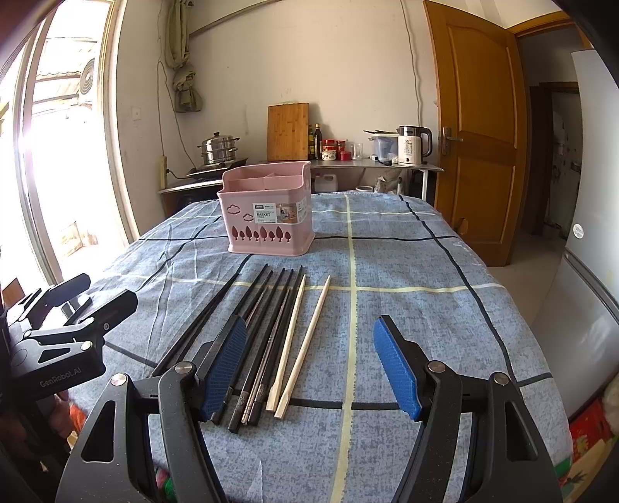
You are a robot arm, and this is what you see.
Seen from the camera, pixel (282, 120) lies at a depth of 1.516 m.
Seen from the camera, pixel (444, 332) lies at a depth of 0.213 m.
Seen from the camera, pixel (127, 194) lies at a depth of 1.134 m.
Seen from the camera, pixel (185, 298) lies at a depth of 0.297 m.
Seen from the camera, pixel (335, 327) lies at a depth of 0.243 m.
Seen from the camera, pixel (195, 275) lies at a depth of 0.350 m.
